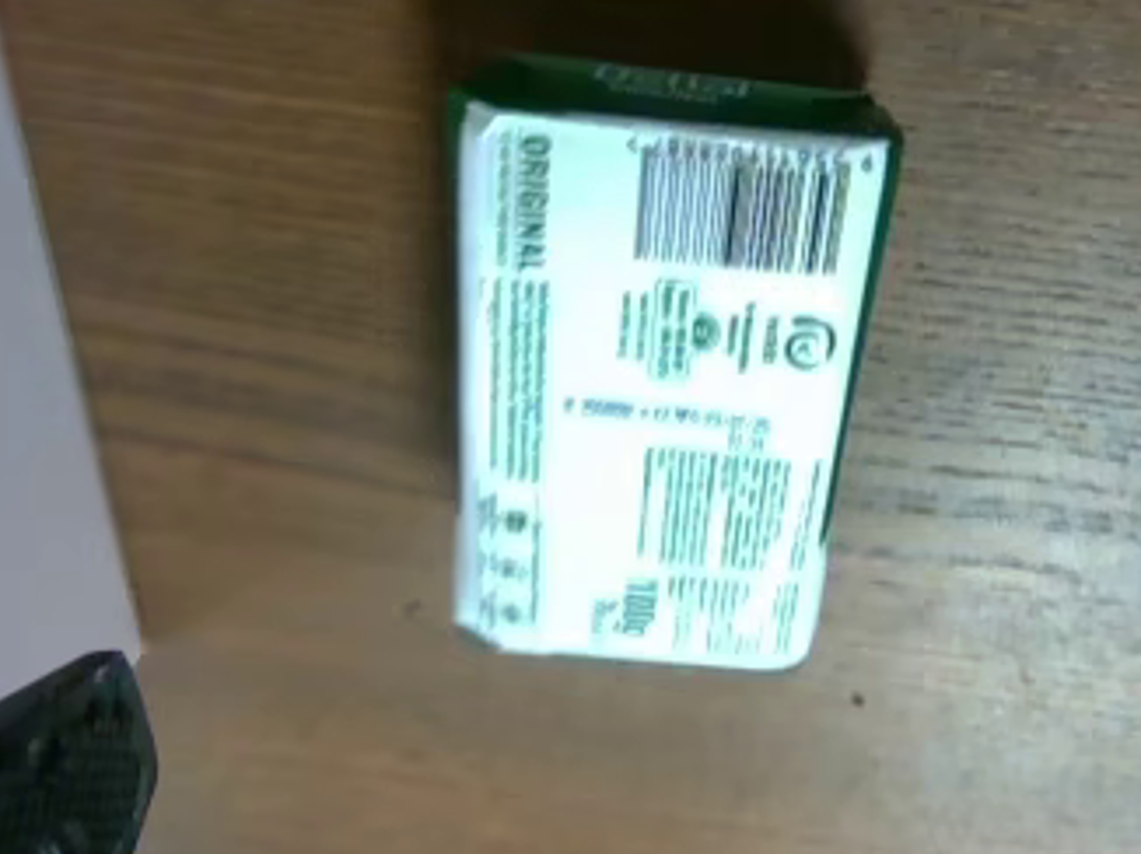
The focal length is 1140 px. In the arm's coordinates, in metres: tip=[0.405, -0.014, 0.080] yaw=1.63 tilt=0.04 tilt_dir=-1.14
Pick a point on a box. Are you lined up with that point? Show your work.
Box: at (673, 194)
Where the gripper would land: (709, 370)
Error right in the image: about -0.005 m
Error up in the image: about 0.024 m
Image right, in the arm's axes = (cos(yaw), sin(yaw)) = (cos(1.63), sin(1.63)) = (-0.059, 0.998)
Image up, in the arm's axes = (-sin(yaw), cos(yaw)) = (-0.998, -0.059)
Move = error right * image right + error up * image up = -0.005 * (-0.059, 0.998) + 0.024 * (-0.998, -0.059) = (-0.024, -0.006) m
Goal = tip + move = (0.405, -0.014) + (-0.024, -0.006) = (0.381, -0.020) m
Length of the move = sqrt((-0.024)^2 + (-0.006)^2) = 0.025 m
Lined up (within 0.02 m)? 0.025 >= 0.02, so no
